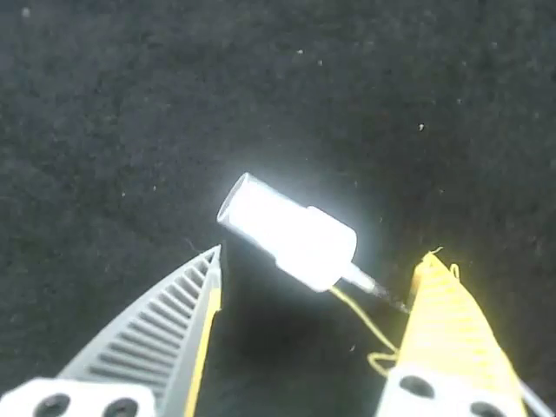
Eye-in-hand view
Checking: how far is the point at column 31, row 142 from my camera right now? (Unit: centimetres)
That's 12 cm.
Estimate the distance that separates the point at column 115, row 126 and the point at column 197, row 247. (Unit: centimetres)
It's about 5 cm.
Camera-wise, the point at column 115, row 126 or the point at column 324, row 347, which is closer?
Going with the point at column 115, row 126.
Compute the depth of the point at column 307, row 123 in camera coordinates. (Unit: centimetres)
Somewhere near 12 cm.
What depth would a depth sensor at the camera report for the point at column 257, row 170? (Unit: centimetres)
Maybe 13 cm.
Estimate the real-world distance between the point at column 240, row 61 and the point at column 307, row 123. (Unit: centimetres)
About 3 cm.
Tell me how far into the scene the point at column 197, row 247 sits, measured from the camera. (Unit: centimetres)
That's 14 cm.
